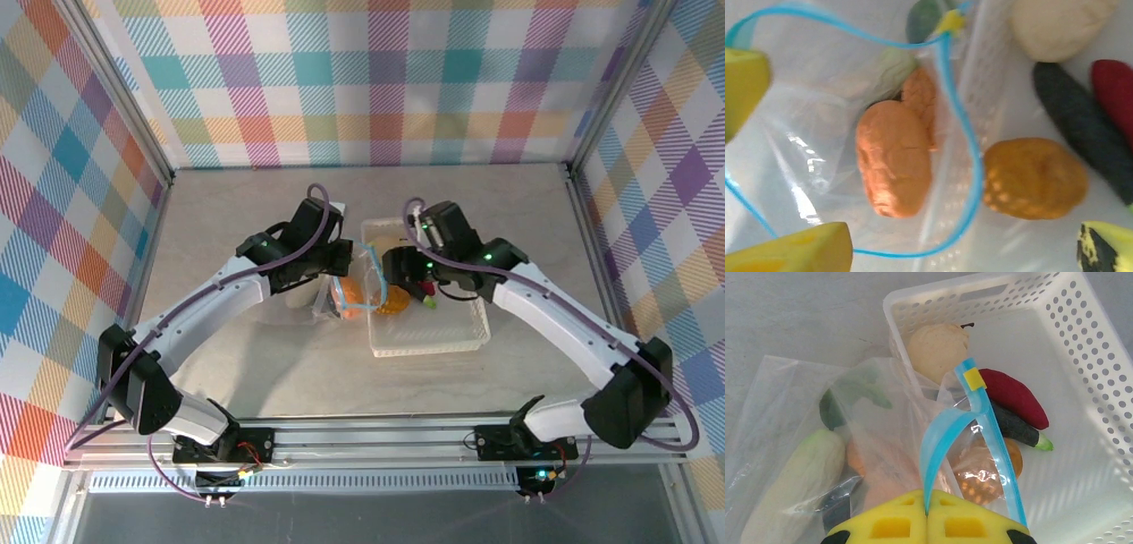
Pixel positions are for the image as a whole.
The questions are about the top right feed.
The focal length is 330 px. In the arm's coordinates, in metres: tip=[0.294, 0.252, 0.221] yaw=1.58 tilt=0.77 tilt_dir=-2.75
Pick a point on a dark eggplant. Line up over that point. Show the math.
Dark eggplant: at (1086, 132)
Going straight down, the gripper lands at: (1036, 212)
Offset right in the image ≈ 0.041 m
Offset up in the image ≈ 0.059 m
Image right, in the arm's axes = (cos(yaw), sin(yaw)) = (cos(1.58), sin(1.58)) = (-0.009, 1.000)
Image up, in the arm's axes = (-sin(yaw), cos(yaw)) = (-1.000, -0.009)
Move = offset right * image right + offset up * image up = 0.041 * (-0.009, 1.000) + 0.059 * (-1.000, -0.009) = (-0.059, 0.040) m
New position = tip + move = (0.294, 0.252) + (-0.059, 0.040) = (0.235, 0.292) m
Length of the move = sqrt((-0.059)^2 + 0.040^2) = 0.071 m
Lined up to begin with (within 0.02 m)? 0.071 >= 0.02, so no
